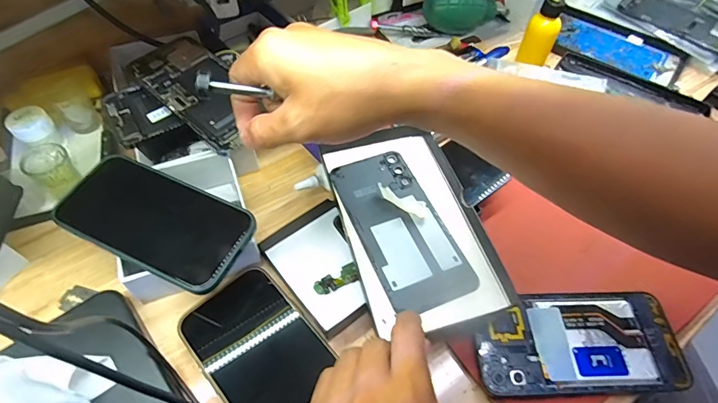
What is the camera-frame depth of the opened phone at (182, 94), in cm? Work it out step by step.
Edges: (132, 60), (233, 144)
Real size across the line of sight ~ 13.0 cm
Apparent size = sqrt((233 - 132)**2 + (144 - 60)**2) = 131 px
Focal length ~ 410 px
Depth = focal length * real size / apparent size = 410 * 13.0 / 131 = 40.7 cm
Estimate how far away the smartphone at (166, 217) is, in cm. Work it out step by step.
Edges: (79, 182), (237, 260)
Real size across the line of sight ~ 13.8 cm
Apparent size = sqrt((237 - 79)**2 + (260 - 182)**2) = 176 px
Depth = focal length * real size / apparent size = 410 * 13.8 / 176 = 32.1 cm
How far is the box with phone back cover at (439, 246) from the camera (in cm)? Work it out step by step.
Edges: (387, 129), (449, 328)
Real size across the line of sight ~ 18.1 cm
Apparent size = sqrt((449 - 387)**2 + (328 - 129)**2) = 208 px
Depth = focal length * real size / apparent size = 410 * 18.1 / 208 = 35.7 cm
